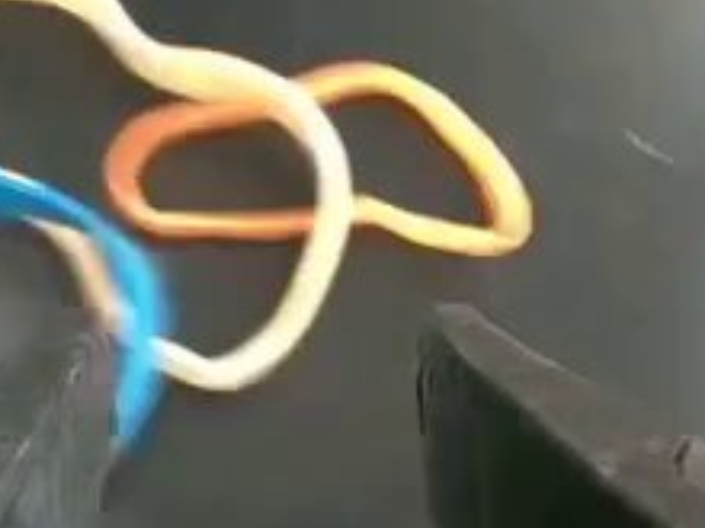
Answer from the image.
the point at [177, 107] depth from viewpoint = 8 inches
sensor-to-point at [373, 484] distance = 7 inches
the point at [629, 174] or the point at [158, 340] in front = The point at [158, 340]
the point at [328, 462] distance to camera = 7 inches
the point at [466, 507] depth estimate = 4 inches
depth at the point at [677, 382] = 8 inches
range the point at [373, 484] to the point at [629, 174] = 3 inches
